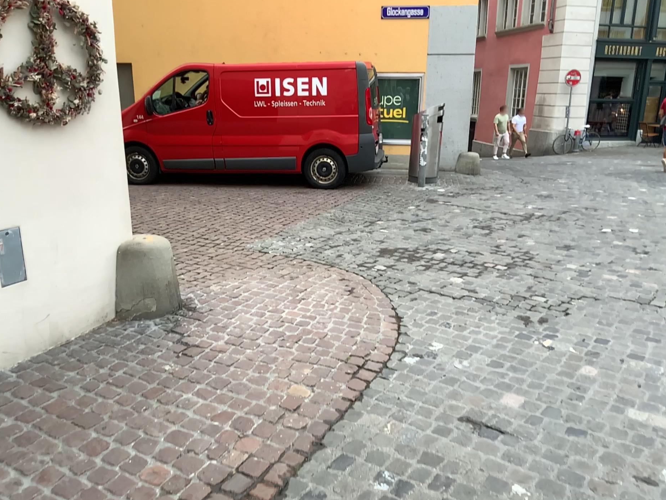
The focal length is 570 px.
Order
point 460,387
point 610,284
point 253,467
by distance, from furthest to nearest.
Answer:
point 610,284 > point 460,387 > point 253,467

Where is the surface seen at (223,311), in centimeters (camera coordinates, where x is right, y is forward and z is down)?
(-72, 377, 41)

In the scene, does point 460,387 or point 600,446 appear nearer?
point 600,446

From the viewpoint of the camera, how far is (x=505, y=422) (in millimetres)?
2570

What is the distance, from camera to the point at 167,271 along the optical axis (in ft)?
12.0

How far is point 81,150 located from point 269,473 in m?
2.11

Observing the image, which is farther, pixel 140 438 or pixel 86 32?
pixel 86 32

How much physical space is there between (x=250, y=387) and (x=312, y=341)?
0.61m

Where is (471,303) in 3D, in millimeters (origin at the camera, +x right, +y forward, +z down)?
(979, 4044, 381)

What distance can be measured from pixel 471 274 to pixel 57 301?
3076 millimetres

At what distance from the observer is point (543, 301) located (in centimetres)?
407

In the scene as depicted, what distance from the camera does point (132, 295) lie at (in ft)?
11.8

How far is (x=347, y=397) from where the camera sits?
2.82m

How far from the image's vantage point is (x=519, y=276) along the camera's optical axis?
4.62m

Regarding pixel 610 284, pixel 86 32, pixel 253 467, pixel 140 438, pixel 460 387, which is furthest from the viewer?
pixel 610 284

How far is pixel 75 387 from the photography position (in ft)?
9.29

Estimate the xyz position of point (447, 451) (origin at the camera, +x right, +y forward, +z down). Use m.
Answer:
(0.47, 2.37, 0.84)

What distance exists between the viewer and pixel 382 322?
372 cm

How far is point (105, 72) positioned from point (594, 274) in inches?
154

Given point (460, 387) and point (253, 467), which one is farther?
point (460, 387)

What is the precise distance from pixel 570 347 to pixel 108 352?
8.68 ft

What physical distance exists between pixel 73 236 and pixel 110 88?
2.95 feet

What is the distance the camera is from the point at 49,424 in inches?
99.5
